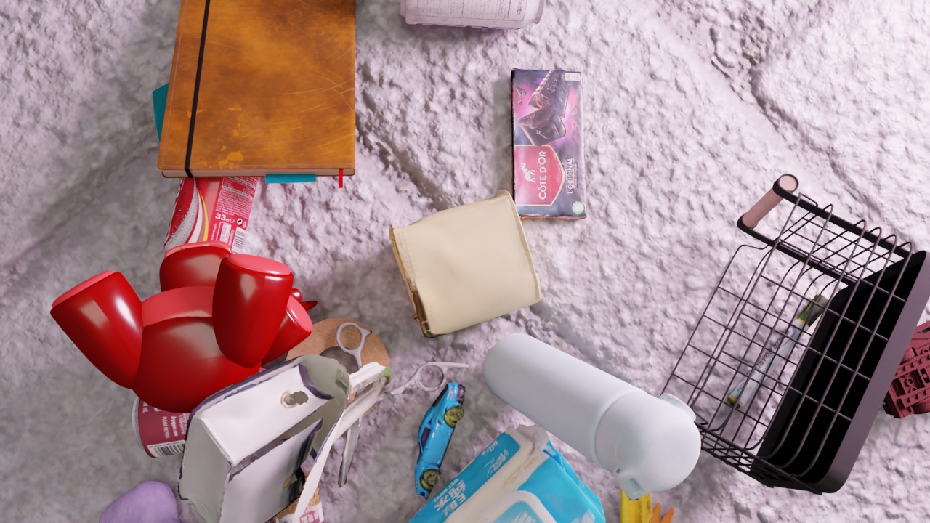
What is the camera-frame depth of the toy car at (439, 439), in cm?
60.3
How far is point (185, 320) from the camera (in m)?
0.463
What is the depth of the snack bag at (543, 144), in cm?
66.6
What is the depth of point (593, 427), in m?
0.507
